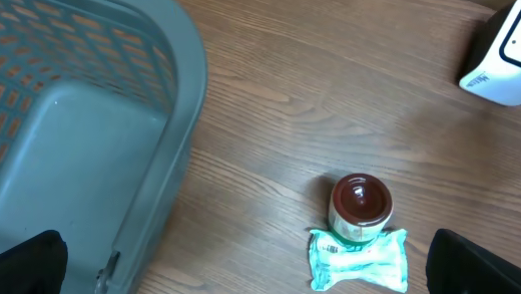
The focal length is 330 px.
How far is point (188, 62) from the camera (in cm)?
19.4
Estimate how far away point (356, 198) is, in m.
0.368
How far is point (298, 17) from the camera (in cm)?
50.1
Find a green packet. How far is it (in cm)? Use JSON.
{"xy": [372, 262], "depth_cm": 40.9}
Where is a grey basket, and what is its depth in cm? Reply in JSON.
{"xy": [60, 61], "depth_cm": 39.3}
